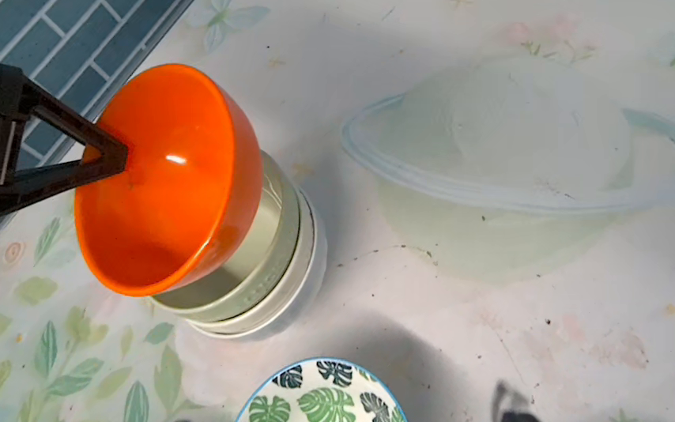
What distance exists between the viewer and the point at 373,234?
1.426 ft

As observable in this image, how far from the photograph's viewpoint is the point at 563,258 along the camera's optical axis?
1.249ft

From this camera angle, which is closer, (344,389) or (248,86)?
(344,389)

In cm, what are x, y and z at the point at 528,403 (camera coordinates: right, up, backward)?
(12.0, -11.0, -35.5)

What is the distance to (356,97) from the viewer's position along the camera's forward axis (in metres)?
0.498

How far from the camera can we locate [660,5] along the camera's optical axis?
0.432 m

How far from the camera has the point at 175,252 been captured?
311 millimetres

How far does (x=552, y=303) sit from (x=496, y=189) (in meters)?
0.088

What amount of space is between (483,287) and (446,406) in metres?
0.078

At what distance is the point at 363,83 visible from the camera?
501 millimetres

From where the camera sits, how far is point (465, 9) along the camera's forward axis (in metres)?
0.498

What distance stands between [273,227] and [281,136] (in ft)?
0.625

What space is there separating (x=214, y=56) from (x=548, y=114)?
14.33 inches

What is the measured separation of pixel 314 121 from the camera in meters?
0.503

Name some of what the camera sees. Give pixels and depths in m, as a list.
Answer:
- glossy orange bowl (168, 177): 0.319 m

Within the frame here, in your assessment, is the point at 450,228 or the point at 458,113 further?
the point at 458,113

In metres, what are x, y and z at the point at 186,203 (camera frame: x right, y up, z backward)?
(-0.089, 0.006, -0.319)

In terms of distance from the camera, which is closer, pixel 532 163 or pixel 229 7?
pixel 532 163
